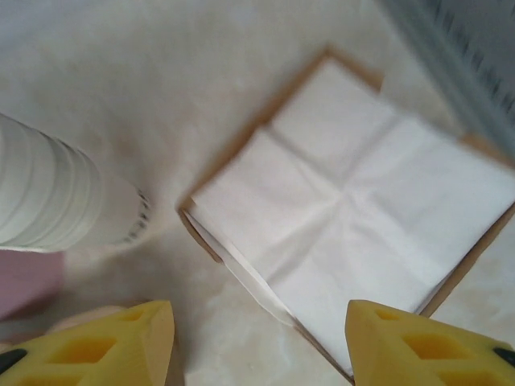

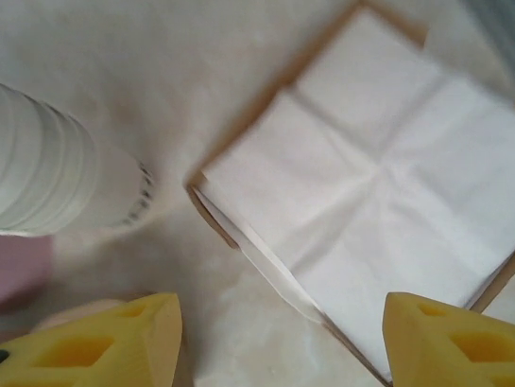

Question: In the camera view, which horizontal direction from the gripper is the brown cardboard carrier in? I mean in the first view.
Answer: Right

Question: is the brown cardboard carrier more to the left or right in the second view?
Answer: Right

